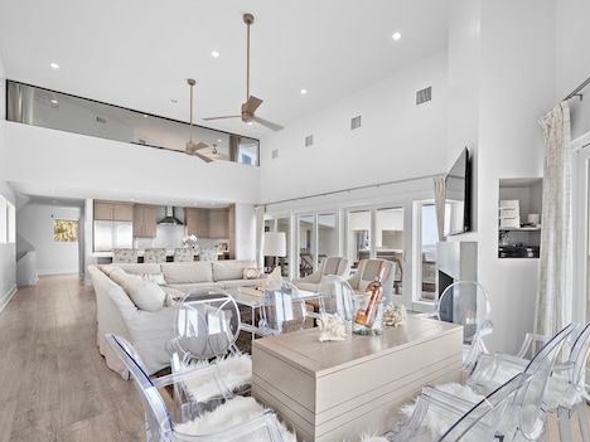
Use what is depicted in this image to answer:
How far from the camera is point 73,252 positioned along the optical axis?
41.5ft

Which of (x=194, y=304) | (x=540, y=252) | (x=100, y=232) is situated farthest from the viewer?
(x=100, y=232)

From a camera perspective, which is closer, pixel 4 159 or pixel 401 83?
pixel 401 83

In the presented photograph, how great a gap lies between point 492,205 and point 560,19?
1.86 meters

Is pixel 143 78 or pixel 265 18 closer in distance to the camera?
pixel 265 18

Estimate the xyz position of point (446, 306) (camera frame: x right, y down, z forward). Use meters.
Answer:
(1.36, 0.77, 2.70)

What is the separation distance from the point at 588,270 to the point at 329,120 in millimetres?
6103

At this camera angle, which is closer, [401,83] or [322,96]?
[401,83]

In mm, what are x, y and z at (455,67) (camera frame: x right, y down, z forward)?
(2106, -1985, 4063)

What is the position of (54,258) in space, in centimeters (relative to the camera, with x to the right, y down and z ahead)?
(-826, 138, 1233)

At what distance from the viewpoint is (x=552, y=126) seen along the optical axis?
267cm

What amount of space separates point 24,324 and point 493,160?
6711 millimetres

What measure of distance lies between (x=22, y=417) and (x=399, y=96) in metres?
6.48

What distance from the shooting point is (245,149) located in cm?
1017

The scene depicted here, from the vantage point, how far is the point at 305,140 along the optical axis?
8435 mm

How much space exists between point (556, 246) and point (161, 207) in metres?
10.6

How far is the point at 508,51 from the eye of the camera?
9.87 ft

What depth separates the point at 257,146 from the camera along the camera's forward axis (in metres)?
10.4

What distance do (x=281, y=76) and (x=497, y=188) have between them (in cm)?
486

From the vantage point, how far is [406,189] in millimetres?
5893

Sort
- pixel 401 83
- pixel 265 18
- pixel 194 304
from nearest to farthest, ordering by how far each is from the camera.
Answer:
pixel 194 304
pixel 265 18
pixel 401 83

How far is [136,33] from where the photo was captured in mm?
5457

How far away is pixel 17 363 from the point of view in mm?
3635
